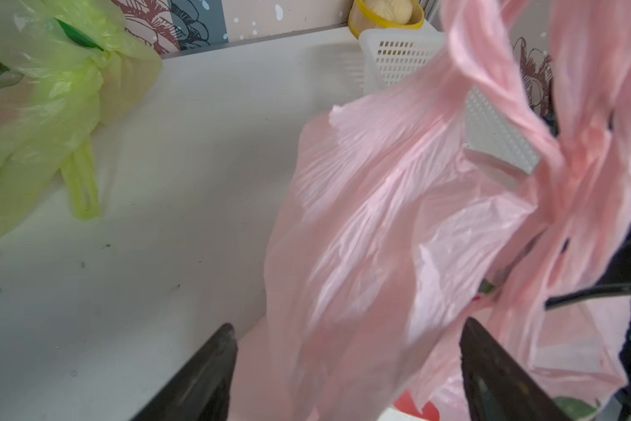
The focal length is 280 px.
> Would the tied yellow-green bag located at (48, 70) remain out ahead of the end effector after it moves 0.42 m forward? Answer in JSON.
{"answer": false}
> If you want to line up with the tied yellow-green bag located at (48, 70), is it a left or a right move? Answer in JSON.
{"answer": "left"}
